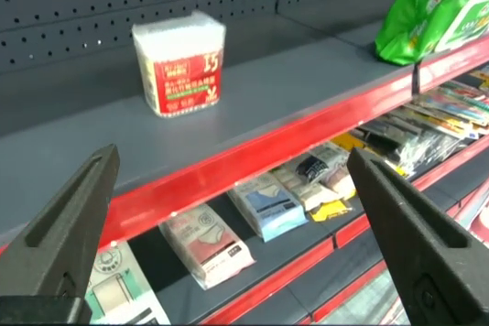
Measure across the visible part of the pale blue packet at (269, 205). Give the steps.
Real span ≈ 12.7 cm
Opposite edges: (247, 221), (288, 192)
Span in pixels = √((288 - 247)² + (221 - 192)²) = 50 px
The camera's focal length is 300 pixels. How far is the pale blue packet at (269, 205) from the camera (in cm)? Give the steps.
Depth = focal length × real span / span in pixels = 300 × 12.7 / 50 = 76.2 cm
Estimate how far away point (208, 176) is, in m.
0.311
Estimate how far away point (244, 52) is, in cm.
48.3
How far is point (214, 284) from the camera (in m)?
0.628
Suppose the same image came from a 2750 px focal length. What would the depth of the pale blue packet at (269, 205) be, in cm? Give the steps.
Depth = focal length × real span / span in pixels = 2750 × 12.7 / 50 = 698.5 cm
